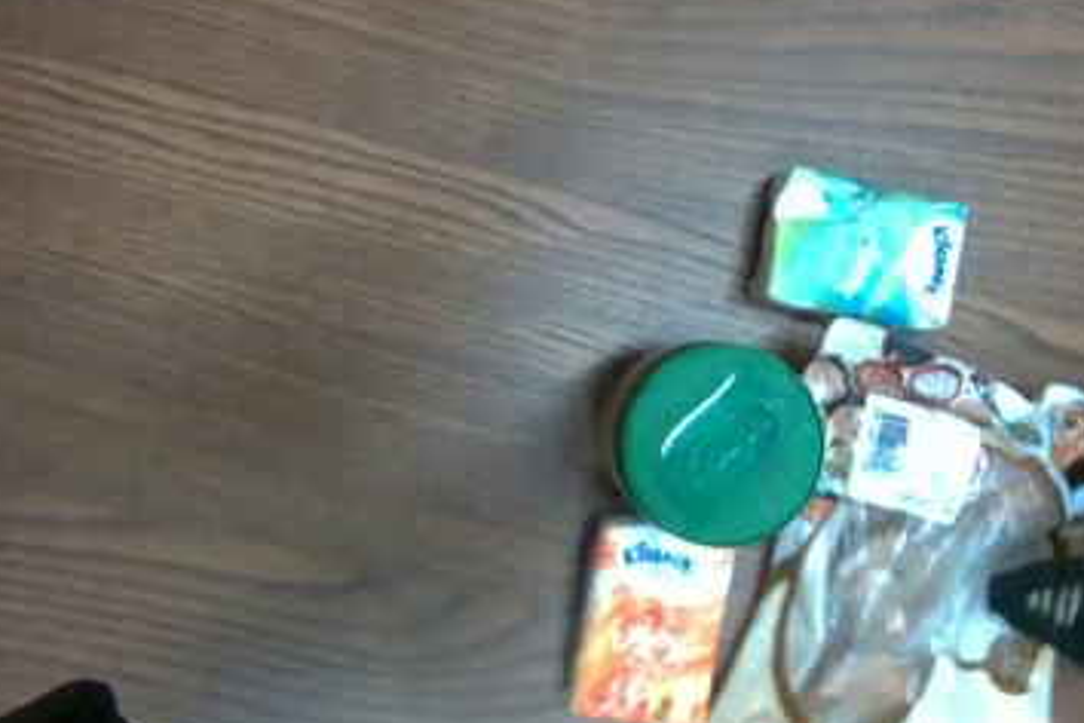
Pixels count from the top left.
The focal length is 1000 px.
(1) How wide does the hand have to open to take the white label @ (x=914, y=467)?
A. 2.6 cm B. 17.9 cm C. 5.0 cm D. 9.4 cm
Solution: C
